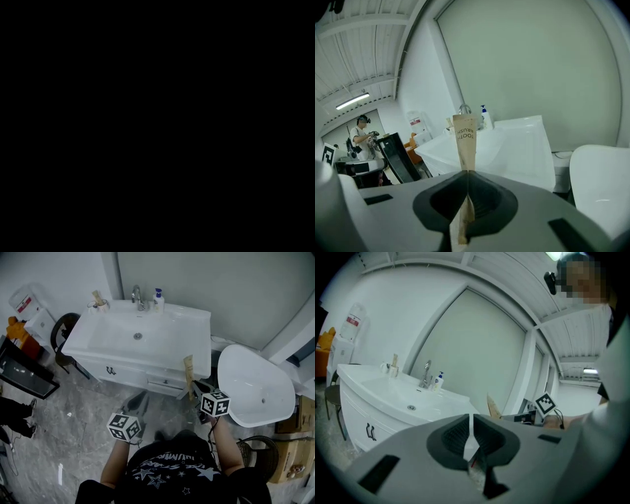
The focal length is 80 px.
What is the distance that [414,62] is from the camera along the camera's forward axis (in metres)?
1.141

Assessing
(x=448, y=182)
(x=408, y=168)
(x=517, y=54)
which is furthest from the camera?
(x=408, y=168)

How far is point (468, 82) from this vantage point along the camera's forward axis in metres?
0.869

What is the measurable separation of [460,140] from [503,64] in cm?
77.5

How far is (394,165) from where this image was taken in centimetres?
103.2

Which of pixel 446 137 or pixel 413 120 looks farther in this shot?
pixel 413 120

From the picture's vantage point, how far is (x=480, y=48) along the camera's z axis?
25.50 inches

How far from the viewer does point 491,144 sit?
25.08 inches

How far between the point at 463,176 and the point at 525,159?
9.97 inches

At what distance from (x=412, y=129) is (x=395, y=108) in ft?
8.825

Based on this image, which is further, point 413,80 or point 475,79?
point 413,80

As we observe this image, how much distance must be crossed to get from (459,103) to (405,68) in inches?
74.34

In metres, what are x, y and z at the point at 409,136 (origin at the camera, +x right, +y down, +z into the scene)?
(-2.720, 0.470, 3.164)

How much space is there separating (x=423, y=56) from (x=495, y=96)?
1.209 meters

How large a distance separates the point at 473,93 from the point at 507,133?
56.5cm

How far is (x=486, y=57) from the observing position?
66.1 centimetres

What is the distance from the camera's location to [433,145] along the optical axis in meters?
0.749

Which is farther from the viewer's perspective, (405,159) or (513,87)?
(405,159)

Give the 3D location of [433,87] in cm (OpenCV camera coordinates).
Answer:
(-50.6, -51.2, 100.9)

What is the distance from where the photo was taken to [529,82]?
1.800 ft

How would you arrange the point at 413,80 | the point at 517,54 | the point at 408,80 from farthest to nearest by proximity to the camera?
the point at 408,80 > the point at 413,80 > the point at 517,54

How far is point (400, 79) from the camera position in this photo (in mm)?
1884

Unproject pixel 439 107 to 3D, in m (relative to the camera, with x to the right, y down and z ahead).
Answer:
(-0.440, -0.247, 1.081)
